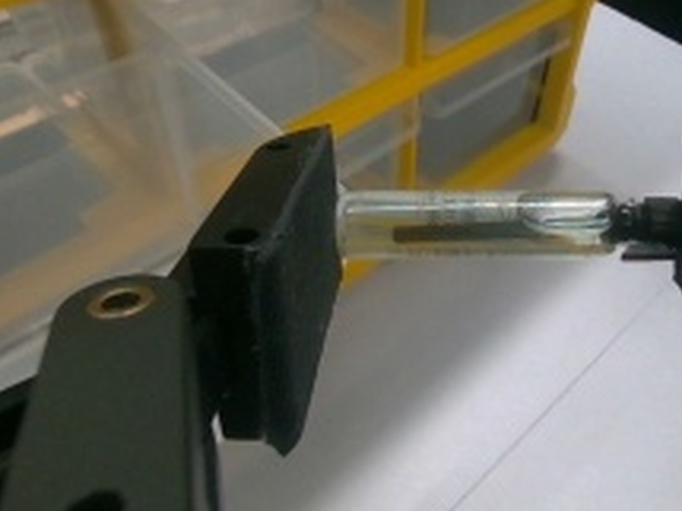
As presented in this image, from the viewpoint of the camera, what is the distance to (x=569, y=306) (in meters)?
0.365

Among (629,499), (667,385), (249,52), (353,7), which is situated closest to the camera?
(249,52)

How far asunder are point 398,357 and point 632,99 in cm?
28.4

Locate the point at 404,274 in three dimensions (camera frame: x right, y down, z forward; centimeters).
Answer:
(3.6, 1.0, 38.3)

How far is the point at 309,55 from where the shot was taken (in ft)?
0.875

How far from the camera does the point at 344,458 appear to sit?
1.040ft

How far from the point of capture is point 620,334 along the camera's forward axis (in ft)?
1.152

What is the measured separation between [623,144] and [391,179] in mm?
194

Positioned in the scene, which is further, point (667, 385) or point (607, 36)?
point (607, 36)

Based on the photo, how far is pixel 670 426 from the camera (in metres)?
0.316

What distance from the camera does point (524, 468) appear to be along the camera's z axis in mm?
308

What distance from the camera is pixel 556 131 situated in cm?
42.6

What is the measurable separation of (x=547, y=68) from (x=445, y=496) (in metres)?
0.254

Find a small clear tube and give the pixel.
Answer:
(477, 223)

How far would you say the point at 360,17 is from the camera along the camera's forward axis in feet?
0.890

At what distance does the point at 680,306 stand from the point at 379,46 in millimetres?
222

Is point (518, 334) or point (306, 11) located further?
point (518, 334)

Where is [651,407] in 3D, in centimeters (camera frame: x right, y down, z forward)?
(15.4, 7.6, 32.3)
